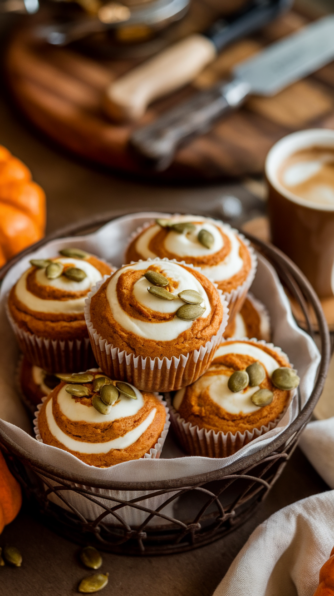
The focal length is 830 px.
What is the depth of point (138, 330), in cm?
40.9
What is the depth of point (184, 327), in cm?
41.1
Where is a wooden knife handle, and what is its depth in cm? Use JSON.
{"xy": [185, 123], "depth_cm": 65.0}
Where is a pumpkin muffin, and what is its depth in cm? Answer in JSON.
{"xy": [156, 324], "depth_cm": 40.9}
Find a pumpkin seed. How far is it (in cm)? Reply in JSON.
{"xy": [76, 377], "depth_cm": 41.9}
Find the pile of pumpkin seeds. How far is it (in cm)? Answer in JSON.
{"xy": [96, 389], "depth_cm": 41.4}
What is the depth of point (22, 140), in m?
0.720
